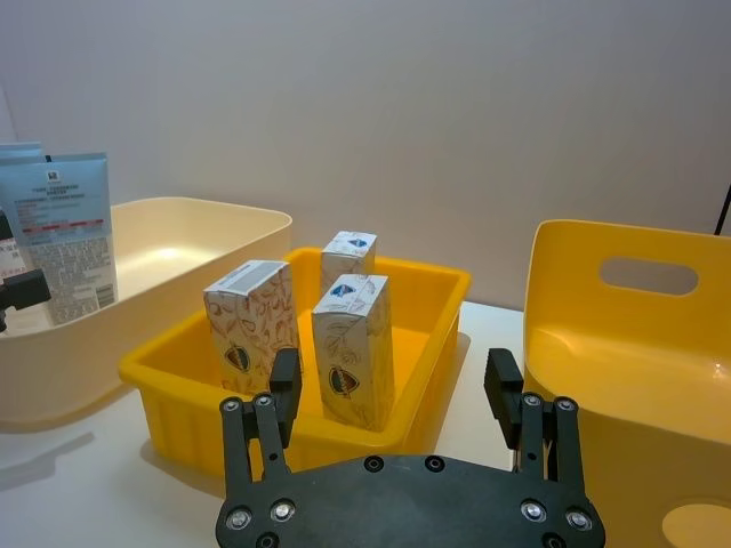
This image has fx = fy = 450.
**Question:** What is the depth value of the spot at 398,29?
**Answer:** About 45.0 cm

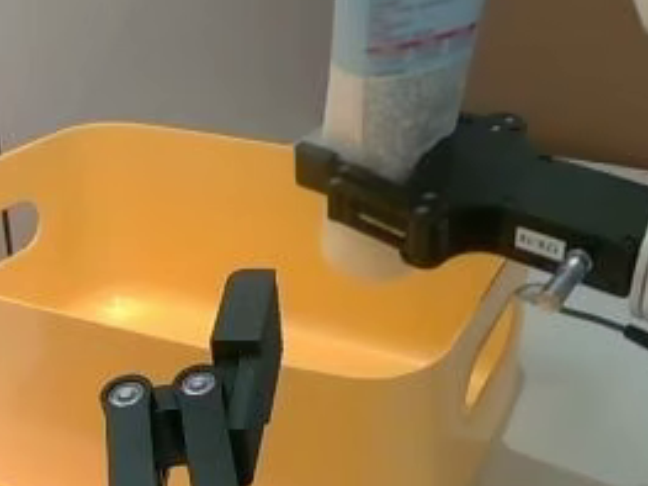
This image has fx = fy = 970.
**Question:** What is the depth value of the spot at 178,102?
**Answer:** About 76.0 cm

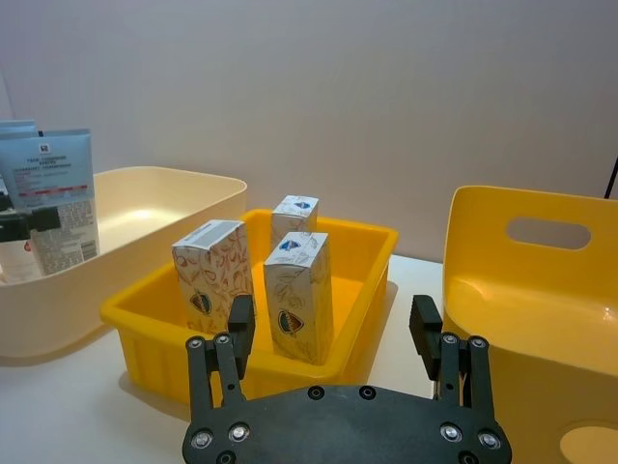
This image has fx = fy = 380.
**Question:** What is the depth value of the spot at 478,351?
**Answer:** About 14.3 cm

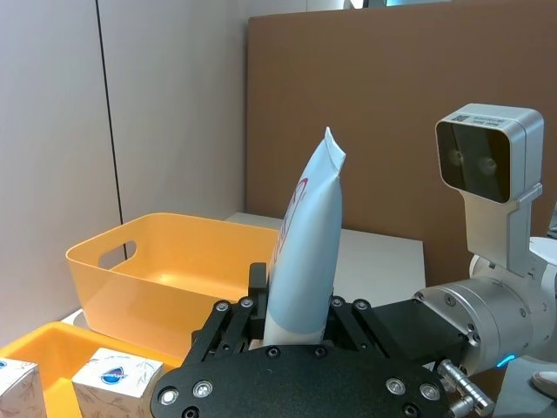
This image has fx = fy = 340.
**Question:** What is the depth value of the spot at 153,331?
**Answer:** About 41.2 cm

